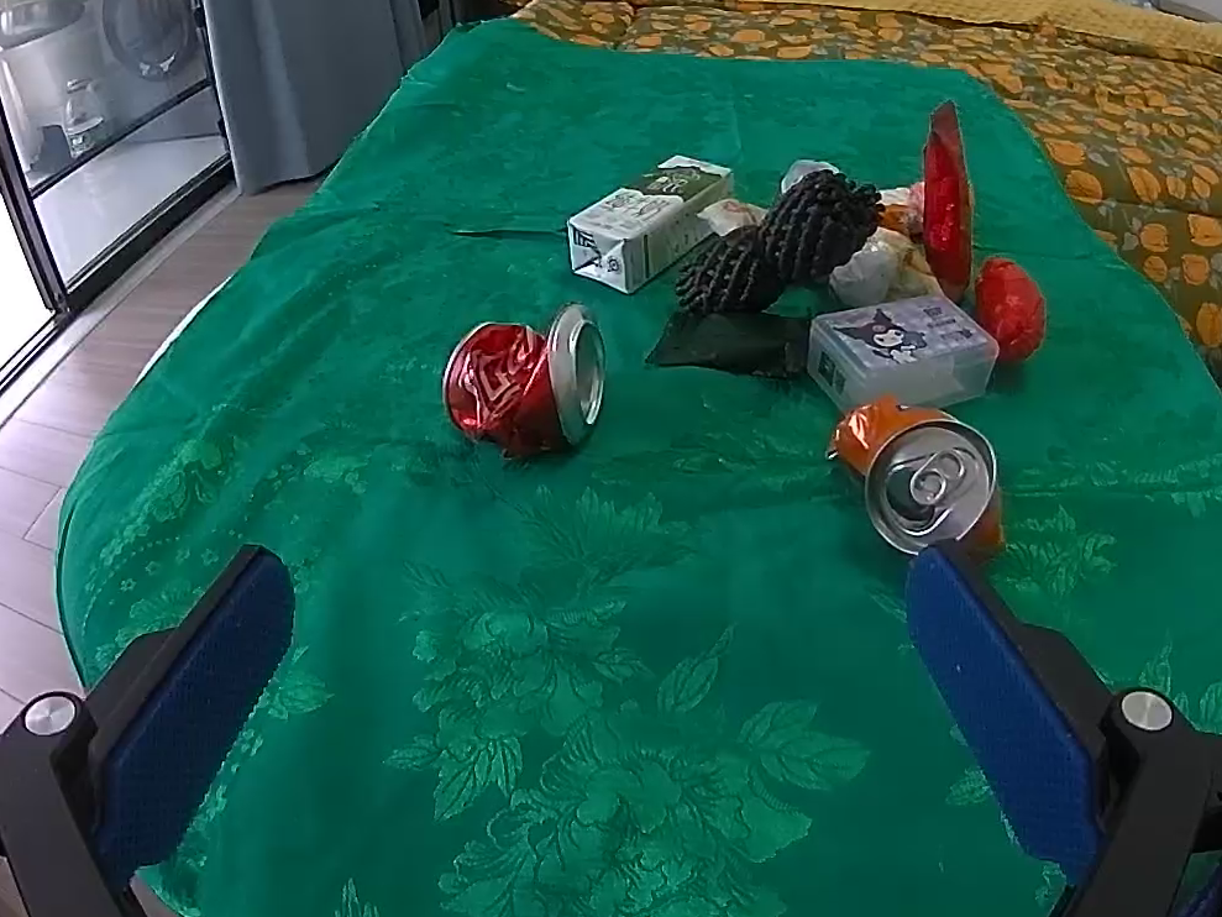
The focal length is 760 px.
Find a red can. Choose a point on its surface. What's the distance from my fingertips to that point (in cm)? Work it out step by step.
Where the fingertips would meet: at (598, 548), depth ≈ 13.1 cm
Red can: at (525, 383), depth ≈ 32.3 cm
Forward = object depth − fingertip depth = 32.3 − 13.1 = 19.2 cm
Right of the fingertips ≈ -3.1 cm
Down from the fingertips ≈ -2.1 cm
Distance = √(forward² + right² + down²) = √(19.2² + (-3.1)² + (-2.1)²) = 19.6 cm
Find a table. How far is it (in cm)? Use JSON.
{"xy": [307, 461], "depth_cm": 34.7}
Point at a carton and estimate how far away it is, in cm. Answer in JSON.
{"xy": [649, 223], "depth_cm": 45.1}
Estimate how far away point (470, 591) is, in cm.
28.5
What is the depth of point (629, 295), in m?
0.458
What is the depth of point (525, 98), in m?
0.751
